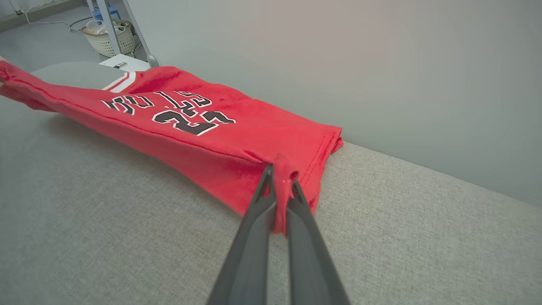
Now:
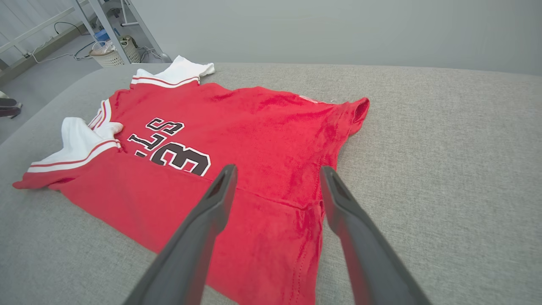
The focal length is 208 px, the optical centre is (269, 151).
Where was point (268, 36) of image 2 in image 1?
[262, 72]
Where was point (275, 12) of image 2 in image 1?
[273, 51]
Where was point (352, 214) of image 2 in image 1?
on the gripper
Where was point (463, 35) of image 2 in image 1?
[470, 133]
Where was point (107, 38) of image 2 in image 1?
[102, 19]
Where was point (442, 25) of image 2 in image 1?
[451, 117]
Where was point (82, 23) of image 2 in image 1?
out of view
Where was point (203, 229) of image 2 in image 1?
on the gripper
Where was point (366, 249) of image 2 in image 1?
on the gripper
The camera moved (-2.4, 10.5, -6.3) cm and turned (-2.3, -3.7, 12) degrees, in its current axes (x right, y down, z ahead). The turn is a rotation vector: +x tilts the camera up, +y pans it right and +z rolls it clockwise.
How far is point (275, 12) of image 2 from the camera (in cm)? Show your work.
In image 1: (273, 51)
Lens distortion: small
With the camera's turn undone = (273, 51) rotated by (2.3, 3.7, -12) degrees = (264, 41)
Parallax in y = 41 − 12 = 29 px
Pixels from centre = 41 − 151 = -110 px
Depth = (focal length × move down − pixels from centre × move ahead) / parallax = (208 × 10.5 − (-110) × (-6.3)) / 29 = (2184 − 693) / 29 = 1491 / 29 = 51.4 cm
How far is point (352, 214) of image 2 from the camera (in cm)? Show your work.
In image 1: it moves with the camera, so can't triangulate
Estimated depth ≈ 8.0 cm
